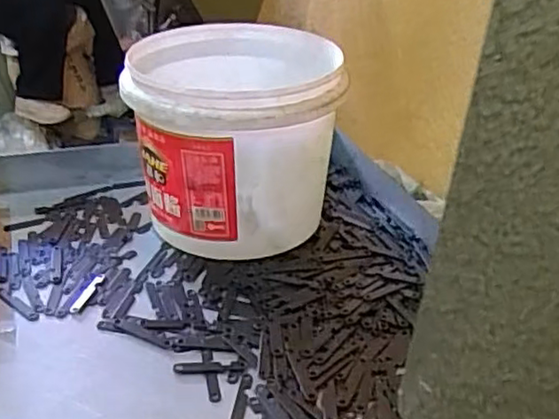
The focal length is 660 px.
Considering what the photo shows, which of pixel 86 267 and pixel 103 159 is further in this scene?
pixel 103 159

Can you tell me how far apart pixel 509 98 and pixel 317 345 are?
0.412m

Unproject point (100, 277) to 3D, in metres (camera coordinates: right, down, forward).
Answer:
(-0.146, 0.056, 0.533)

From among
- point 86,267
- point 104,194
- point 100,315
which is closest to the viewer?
point 100,315

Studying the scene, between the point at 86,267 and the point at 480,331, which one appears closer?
the point at 480,331

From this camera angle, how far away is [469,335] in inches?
3.85

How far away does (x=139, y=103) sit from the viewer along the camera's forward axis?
50.7 centimetres

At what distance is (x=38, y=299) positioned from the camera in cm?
50.8

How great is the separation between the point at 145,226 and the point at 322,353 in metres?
0.226

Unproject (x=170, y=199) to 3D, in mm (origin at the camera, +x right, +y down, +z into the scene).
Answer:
(-93, -8, 559)

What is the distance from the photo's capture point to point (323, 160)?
1.780 feet

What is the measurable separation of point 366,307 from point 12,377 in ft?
0.873

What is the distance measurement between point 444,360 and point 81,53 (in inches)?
102.84

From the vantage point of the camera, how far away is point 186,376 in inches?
17.72

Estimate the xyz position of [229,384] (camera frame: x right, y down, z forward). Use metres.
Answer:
(-0.034, 0.119, 0.448)

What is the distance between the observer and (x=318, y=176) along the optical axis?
54.5 cm

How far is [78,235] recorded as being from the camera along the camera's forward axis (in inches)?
23.34

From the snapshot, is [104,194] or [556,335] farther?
[104,194]

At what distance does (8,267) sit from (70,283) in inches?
2.33

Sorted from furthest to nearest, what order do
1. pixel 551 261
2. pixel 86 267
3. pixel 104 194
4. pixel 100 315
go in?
pixel 104 194, pixel 86 267, pixel 100 315, pixel 551 261

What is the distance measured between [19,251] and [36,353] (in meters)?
0.135

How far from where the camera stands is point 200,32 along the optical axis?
62.1 cm

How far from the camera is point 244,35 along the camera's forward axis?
63.1 cm
